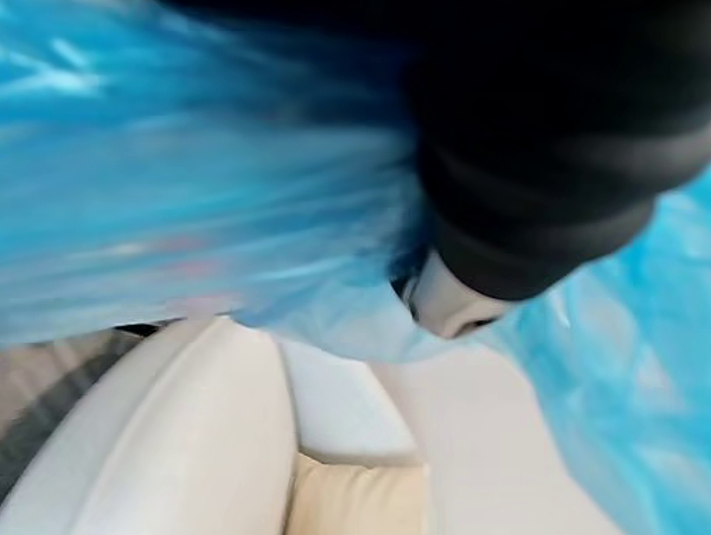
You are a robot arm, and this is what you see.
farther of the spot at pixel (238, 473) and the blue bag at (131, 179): The spot at pixel (238, 473)
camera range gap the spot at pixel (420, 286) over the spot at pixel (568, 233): 37 mm
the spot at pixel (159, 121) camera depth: 117 mm
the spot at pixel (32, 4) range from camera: 99 mm
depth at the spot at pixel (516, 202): 83 mm
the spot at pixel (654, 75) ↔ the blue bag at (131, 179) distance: 123 mm
